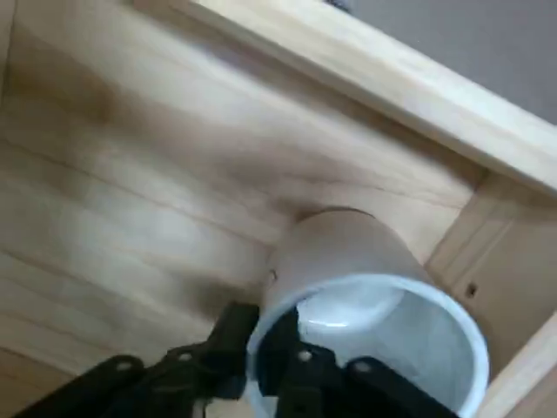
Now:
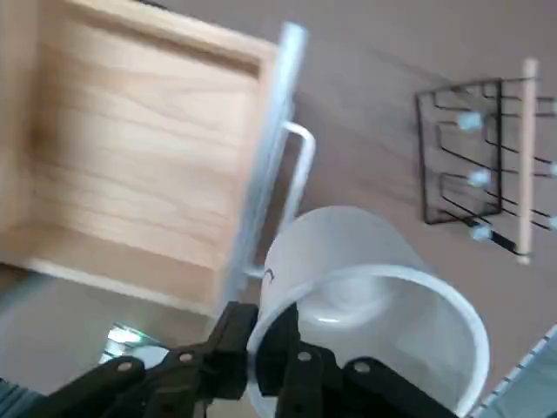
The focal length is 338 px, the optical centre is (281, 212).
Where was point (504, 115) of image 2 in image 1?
out of view
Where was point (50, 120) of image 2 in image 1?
[20, 182]
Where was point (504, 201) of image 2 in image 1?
out of view
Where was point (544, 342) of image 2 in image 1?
out of view
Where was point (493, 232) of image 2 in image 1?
out of view
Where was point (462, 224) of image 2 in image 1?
out of view
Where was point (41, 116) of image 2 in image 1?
[3, 171]
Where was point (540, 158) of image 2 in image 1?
out of view
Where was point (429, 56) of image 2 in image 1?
out of view
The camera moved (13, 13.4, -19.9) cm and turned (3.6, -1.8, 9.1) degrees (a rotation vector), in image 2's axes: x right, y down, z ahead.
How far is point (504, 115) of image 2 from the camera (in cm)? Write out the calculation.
Match in image 1: out of view, so can't triangulate
Estimated depth ≈ 54.5 cm
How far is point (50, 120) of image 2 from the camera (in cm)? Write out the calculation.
Match in image 1: (20, 182)
Lens distortion: small
Corrected for the turn = (20, 182) rotated by (-3.6, 1.8, -9.1) degrees = (37, 243)
Disparity in y = 243 − 120 = 123 px
Pixels from centre = 243 − 212 = 31 px
Depth = (focal length × move down − pixels from centre × move ahead) / disparity = (338 × 13.4 − 31 × (-19.9)) / 123 = (4529.2 − (-616.9)) / 123 = 5146.1 / 123 = 41.8 cm
